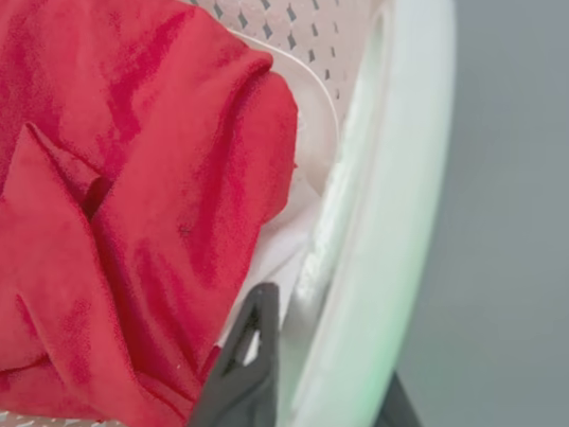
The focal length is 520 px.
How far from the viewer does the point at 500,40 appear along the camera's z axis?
25.3 cm

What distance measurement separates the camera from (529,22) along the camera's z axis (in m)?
0.251

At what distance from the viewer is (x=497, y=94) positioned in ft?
0.820

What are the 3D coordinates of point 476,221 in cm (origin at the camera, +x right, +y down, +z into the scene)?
(8.9, 0.4, 24.4)

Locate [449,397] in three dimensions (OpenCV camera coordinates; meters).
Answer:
(0.077, 0.085, 0.235)

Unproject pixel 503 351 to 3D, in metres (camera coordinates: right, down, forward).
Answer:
(0.100, 0.063, 0.233)

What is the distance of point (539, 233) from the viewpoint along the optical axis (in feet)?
0.778

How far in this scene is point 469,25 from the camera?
10.12 inches

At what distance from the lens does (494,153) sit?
0.246m

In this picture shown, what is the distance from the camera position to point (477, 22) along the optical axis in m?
0.256

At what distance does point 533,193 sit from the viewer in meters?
0.240

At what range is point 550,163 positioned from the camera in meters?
0.241
